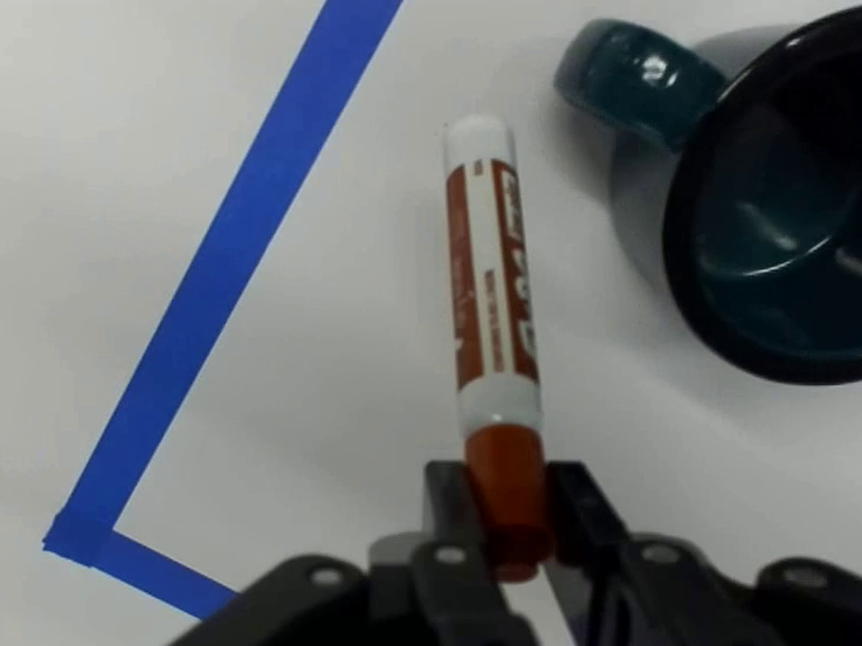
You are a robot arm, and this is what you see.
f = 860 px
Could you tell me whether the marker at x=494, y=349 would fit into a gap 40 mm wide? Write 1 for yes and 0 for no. 1
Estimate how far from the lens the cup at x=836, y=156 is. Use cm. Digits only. 29.7
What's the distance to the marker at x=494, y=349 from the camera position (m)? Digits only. 0.188
